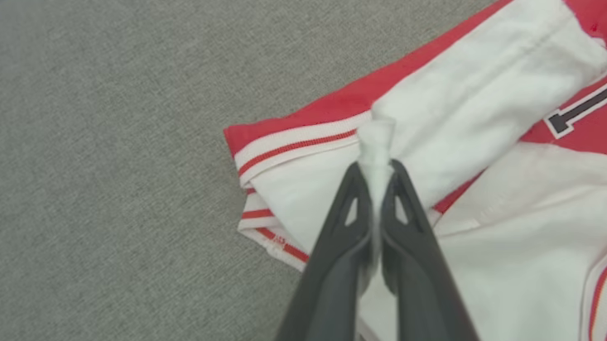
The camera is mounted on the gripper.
[request] Any idea how far the spot at pixel [517, 192] is from the spot at pixel [164, 159]? (in cm) Number only.
[reply] 17.0
[request] How far off is the spot at pixel [517, 192] from whoever took this picture? (in cm) Number only.
[reply] 16.7
[request] Determine the distance from the spot at pixel [402, 4] to the spot at pixel [223, 295]. (in cm) Number only.
[reply] 17.6
[request] Say the depth of the spot at pixel [14, 312]. (in cm) Number only.
[reply] 20.6
[request] Is the spot at pixel [223, 295] at less than 7.7 cm from the camera? True or false?
[reply] False
[request] Compute the depth of the spot at pixel [535, 222] in camera coordinates. (in cm) Number only.
[reply] 16.0
[request] The spot at pixel [6, 86]: how much farther than the spot at pixel [402, 4]? (in cm) Number only.
[reply] 3.7
[request] What's the range from the camera to the spot at pixel [164, 159]? (in cm) Number only.
[reply] 21.3
